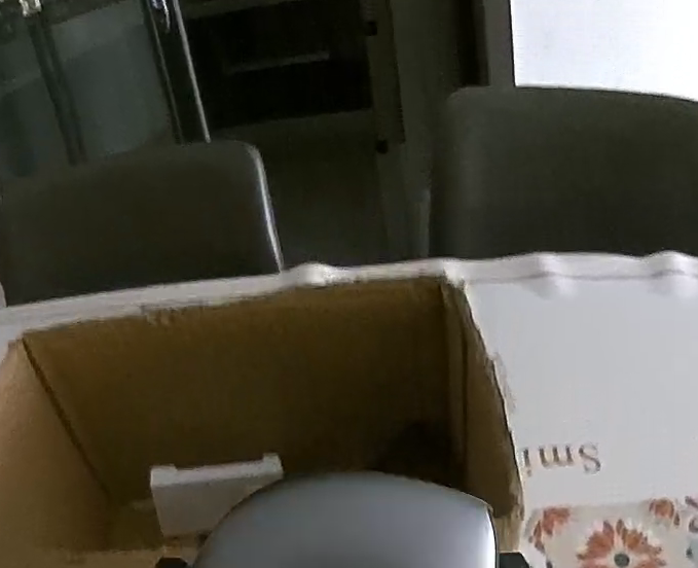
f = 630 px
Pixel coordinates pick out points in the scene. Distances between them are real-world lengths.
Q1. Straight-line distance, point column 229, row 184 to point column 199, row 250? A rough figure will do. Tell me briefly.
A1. Around 8 centimeters, point to point.

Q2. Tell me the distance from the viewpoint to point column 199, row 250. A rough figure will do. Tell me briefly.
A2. Roughly 67 centimeters.

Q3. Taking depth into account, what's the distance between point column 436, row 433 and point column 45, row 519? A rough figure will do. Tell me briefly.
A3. About 22 centimeters.

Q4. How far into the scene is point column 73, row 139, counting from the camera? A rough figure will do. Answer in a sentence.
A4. Point column 73, row 139 sits about 155 centimeters away.

